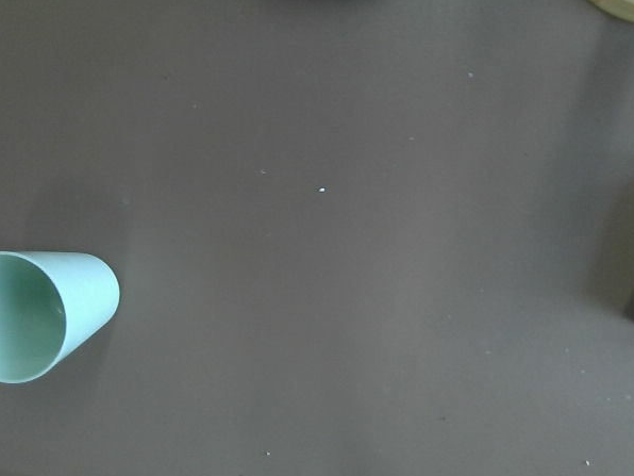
What's the depth of the spot at 580,20 in this frame? [m] Roughly is fine.
=> 0.32 meters
What distance separates the spot at 174,49 from the camera? [m] Roughly is fine.
=> 0.35 meters
Give me the depth of the spot at 557,58. [m] Roughly is fine.
=> 0.32 meters
Based on this photo, what's the distance between the spot at 200,218 and the spot at 32,193? [m] Roughly is fine.
=> 0.13 meters
For this image, determine the depth of the spot at 32,193. [m] Roughly is fine.
=> 0.36 meters
What is the distance between the camera and the spot at 302,472? [m] Roughly is fine.
=> 0.36 meters
